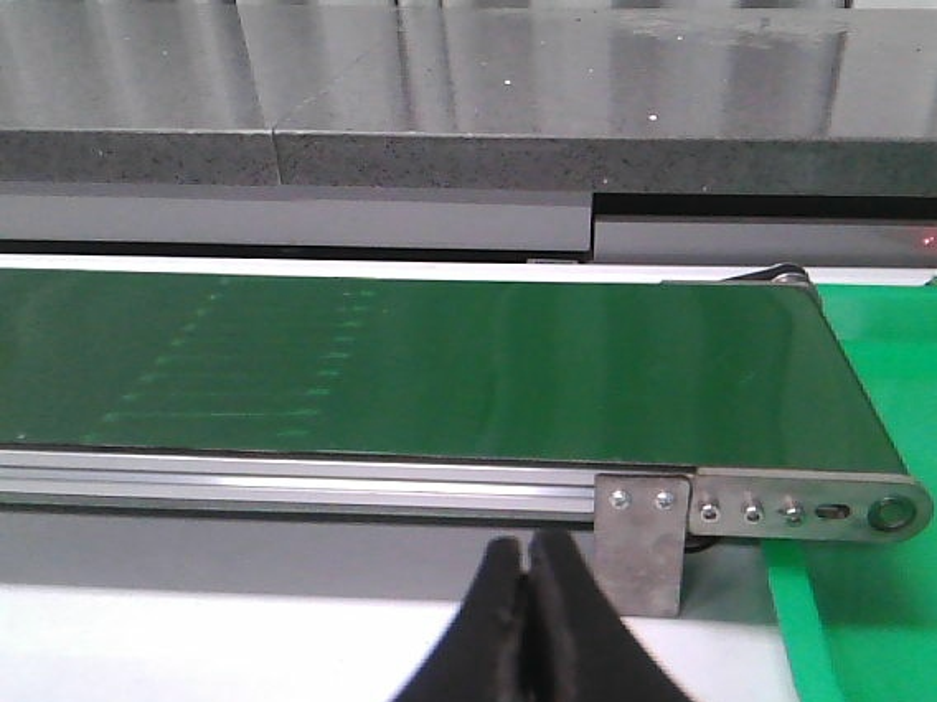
Prompt: by how far is the green tray at pixel x=921, y=638 above or below the gripper axis in the wrist cam image
No need to be exact. Answer in a sentence.
Response: In the gripper frame, the green tray at pixel x=921, y=638's up/down displacement from the approach line is 13 centimetres down.

Prompt: How far do I need to slide sideways to line up with the green tray at pixel x=921, y=638? No need to be exact. Answer in a sentence.
Response: With respect to the gripper tips, the lateral displacement of the green tray at pixel x=921, y=638 is 14 centimetres to the right.

Prompt: Tool tip moves 40 centimetres along its heading. Still short of the green conveyor belt at pixel x=525, y=371 afterwards?
Response: no

Prompt: If the jaws kept going straight ahead, would they pass within 3 centimetres of the green conveyor belt at pixel x=525, y=371?
Response: no

Prompt: Range to the green tray at pixel x=921, y=638? No need to be exact. Answer in a sentence.
Response: Along the camera's viewing axis, the green tray at pixel x=921, y=638 is 31 centimetres out.

